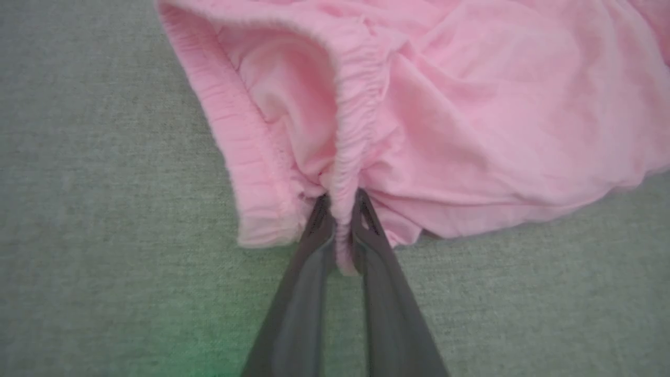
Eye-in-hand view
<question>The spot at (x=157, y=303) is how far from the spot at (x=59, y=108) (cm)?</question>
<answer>Just about 9.4cm.</answer>
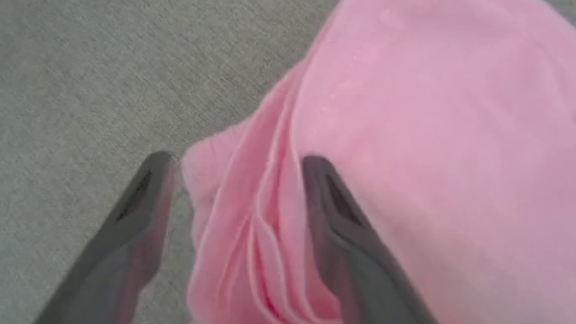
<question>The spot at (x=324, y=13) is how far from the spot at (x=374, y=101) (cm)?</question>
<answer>Just about 4.3cm.</answer>
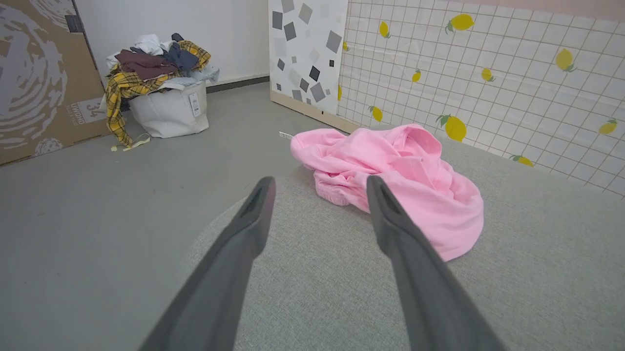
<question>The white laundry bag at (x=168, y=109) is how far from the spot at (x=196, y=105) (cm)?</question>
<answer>Just about 12.3cm.</answer>
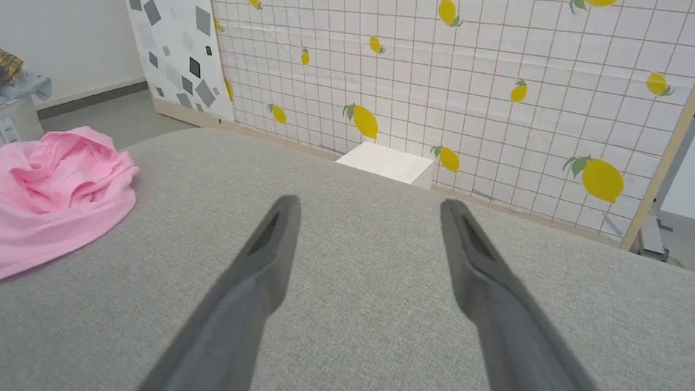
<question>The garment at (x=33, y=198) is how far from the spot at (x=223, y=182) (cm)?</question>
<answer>Just about 18.1cm.</answer>
